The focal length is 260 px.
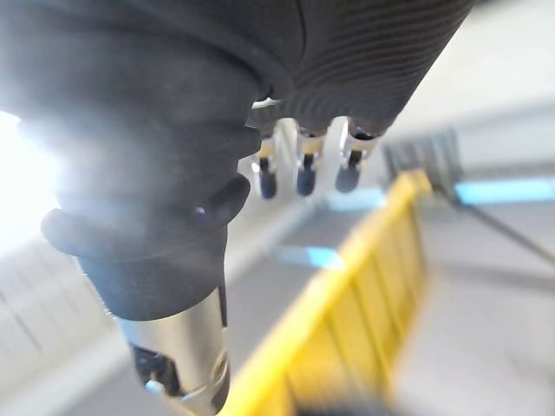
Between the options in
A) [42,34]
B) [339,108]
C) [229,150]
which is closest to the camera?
[42,34]

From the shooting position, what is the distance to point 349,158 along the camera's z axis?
14.1 cm

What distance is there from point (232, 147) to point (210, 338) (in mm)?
62

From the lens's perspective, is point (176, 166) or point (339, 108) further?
point (339, 108)

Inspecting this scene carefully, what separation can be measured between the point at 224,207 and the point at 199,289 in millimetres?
25

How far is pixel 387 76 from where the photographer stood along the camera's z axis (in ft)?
0.233

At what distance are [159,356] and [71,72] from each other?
75 mm

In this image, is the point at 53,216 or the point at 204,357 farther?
the point at 204,357

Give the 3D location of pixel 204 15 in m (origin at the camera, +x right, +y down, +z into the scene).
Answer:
(-0.010, -0.031, 0.040)

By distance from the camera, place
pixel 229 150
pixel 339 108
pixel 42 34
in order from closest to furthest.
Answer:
pixel 42 34 → pixel 229 150 → pixel 339 108

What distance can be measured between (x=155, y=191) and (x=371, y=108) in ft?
0.231

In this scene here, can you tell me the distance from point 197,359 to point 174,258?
42mm

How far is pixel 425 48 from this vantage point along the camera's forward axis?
63 mm

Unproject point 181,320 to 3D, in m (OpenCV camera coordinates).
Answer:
(-0.026, 0.029, 0.075)

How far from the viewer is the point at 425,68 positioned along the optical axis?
7.4 cm

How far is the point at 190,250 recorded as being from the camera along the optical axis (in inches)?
2.56

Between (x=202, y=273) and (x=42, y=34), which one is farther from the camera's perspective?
(x=202, y=273)

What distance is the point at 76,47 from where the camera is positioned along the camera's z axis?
3.9cm

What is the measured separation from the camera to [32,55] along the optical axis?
38mm

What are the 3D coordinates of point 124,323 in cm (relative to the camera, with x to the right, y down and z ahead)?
(-4.0, 2.9, 7.2)

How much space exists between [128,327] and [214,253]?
1.23 inches

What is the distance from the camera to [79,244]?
0.055 meters

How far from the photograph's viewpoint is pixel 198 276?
0.070m
